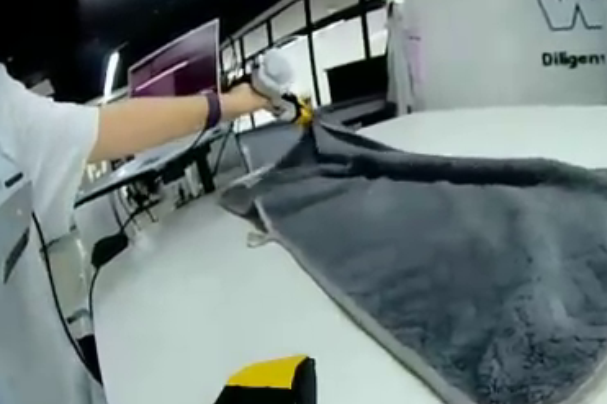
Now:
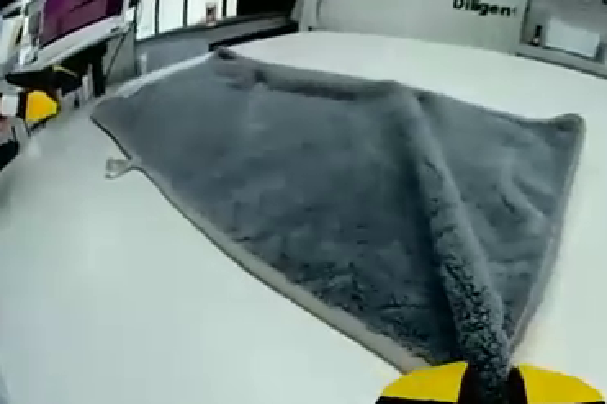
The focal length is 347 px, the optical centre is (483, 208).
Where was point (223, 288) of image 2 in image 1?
[406, 399]
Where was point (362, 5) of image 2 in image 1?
[455, 78]
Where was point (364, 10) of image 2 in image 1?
[457, 83]
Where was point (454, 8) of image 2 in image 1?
[544, 66]
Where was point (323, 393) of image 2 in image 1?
out of view
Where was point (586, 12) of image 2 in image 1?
out of view
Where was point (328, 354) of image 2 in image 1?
out of view
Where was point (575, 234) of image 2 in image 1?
out of view
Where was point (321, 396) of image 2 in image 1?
out of view
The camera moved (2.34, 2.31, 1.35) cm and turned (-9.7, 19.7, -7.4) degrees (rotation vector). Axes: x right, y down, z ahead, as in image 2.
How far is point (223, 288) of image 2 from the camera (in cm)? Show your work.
Match in image 1: (406, 399)
Lens distortion: too large to triangulate
Depth ≈ 12.5 cm
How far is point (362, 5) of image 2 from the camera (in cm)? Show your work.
Match in image 1: (455, 78)
Lens distortion: too large to triangulate
Depth ≈ 233.0 cm
